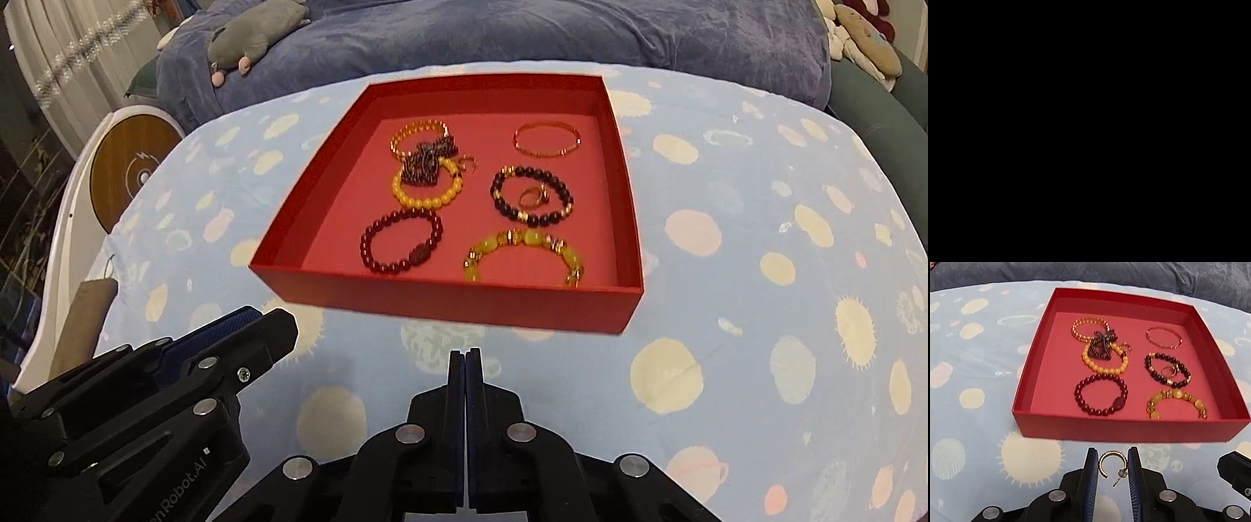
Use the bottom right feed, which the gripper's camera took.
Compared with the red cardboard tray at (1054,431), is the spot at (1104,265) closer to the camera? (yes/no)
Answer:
No.
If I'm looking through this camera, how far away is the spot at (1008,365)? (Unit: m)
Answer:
Roughly 0.280 m.
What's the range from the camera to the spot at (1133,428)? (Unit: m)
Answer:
Roughly 0.195 m.
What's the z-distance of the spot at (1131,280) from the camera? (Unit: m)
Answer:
Roughly 0.811 m.
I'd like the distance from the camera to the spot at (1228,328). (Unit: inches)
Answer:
Roughly 15.8 in.
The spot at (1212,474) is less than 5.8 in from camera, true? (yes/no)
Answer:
No.
